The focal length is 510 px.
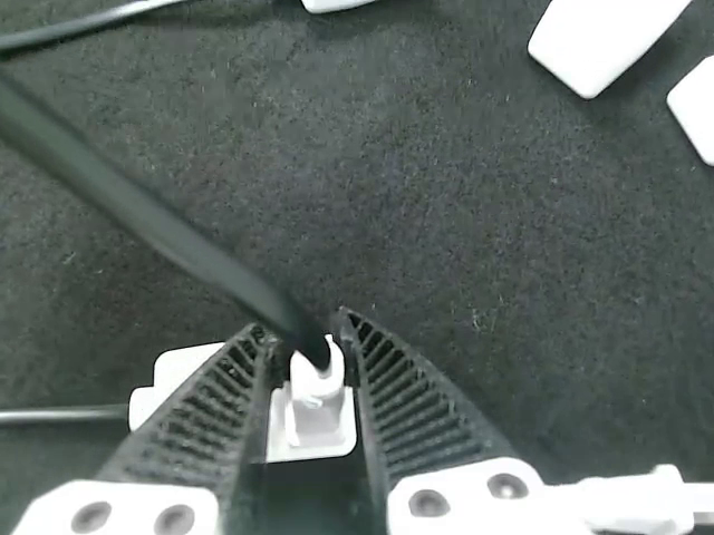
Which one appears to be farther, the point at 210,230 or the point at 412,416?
the point at 210,230

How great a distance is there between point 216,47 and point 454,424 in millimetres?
143

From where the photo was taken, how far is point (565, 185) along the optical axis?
159mm

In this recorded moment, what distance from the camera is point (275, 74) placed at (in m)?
0.167

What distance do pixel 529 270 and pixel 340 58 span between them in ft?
0.302

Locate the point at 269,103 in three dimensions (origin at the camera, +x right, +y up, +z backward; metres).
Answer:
(-0.026, 0.051, -0.164)

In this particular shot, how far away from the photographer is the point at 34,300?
0.477 ft

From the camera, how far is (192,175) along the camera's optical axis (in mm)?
157

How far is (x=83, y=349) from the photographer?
0.142 meters

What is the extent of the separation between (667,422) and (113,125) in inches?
7.31

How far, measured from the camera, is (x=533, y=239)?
15.3 cm

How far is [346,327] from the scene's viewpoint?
0.118 m

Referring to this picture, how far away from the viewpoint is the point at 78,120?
6.34 inches

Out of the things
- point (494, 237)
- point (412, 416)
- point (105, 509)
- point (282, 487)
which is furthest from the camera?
point (494, 237)

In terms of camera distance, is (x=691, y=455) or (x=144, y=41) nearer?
(x=691, y=455)

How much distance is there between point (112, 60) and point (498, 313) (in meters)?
0.147

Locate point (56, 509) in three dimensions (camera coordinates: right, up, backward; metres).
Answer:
(-0.040, -0.034, -0.069)
